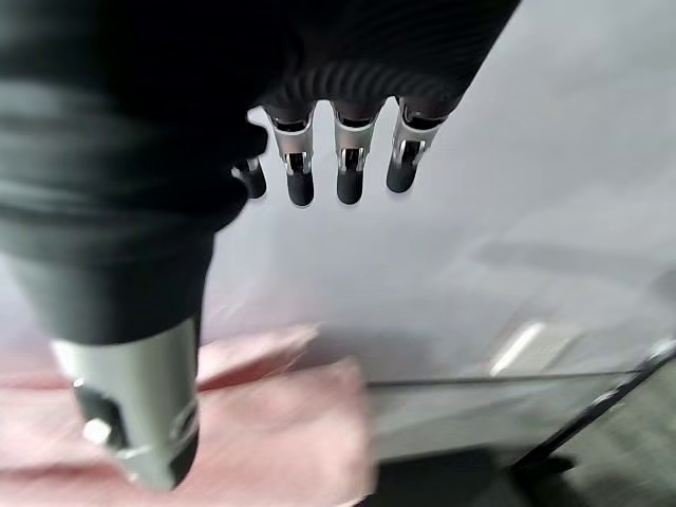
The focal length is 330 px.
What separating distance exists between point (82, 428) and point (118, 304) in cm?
22.4

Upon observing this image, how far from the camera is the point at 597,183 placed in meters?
0.29

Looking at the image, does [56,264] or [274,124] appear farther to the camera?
[274,124]

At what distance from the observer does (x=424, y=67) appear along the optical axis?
0.234 ft

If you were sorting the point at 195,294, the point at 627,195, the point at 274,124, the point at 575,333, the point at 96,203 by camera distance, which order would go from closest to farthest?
1. the point at 96,203
2. the point at 195,294
3. the point at 274,124
4. the point at 627,195
5. the point at 575,333

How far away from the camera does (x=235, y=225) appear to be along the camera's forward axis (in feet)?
0.78

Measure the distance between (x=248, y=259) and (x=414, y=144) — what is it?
0.535 ft

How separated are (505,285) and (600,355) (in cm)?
27.1

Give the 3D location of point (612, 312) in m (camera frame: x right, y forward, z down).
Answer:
(0.364, 0.415, 0.053)

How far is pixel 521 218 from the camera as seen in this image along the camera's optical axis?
29.4cm

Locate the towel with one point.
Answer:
(265, 424)

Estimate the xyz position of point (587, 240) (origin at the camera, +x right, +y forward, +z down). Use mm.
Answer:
(264, 330, -29)

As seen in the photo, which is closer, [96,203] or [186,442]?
[96,203]

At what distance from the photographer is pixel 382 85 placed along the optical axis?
7.6 centimetres

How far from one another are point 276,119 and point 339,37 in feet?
0.19

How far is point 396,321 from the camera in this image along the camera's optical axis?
0.34 metres

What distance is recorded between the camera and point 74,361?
0.07 meters

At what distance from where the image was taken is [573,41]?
212 mm
